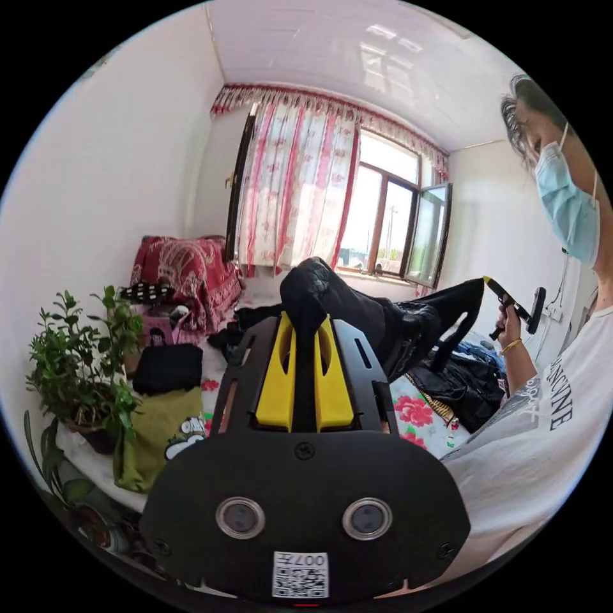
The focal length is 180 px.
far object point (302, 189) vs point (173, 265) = Point (302, 189)
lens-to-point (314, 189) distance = 1.90 meters
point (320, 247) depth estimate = 2.18 meters
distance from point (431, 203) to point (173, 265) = 3.34 meters
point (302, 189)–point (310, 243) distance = 0.69 meters
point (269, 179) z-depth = 1.70 meters
